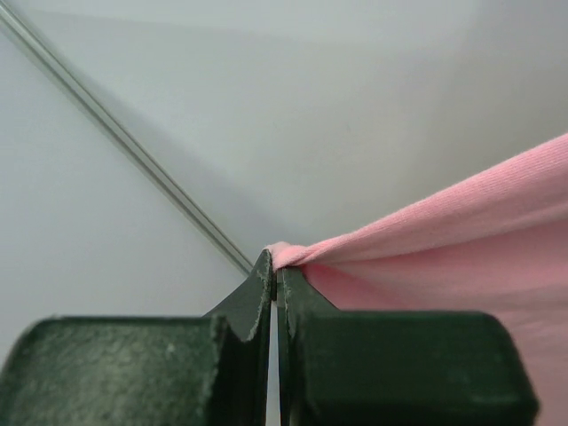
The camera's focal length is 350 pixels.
As far as I can tell, the point at (257, 29) is 625 millimeters from the camera.
The depth of the point at (496, 139) is 774 millimeters.
The z-distance from the camera to the point at (161, 184) is 728 millimeters.
The point at (532, 96) has a depth from the camera of 729 millimeters.
